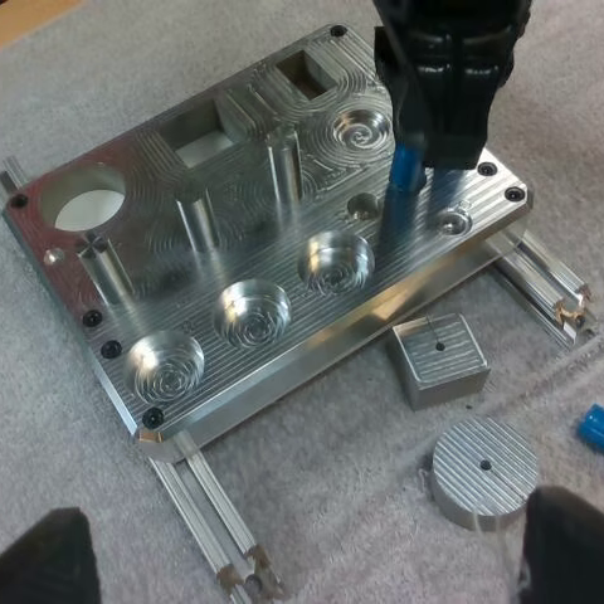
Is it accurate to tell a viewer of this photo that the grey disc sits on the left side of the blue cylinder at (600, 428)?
yes
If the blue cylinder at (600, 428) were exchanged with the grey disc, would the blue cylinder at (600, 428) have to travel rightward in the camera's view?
no
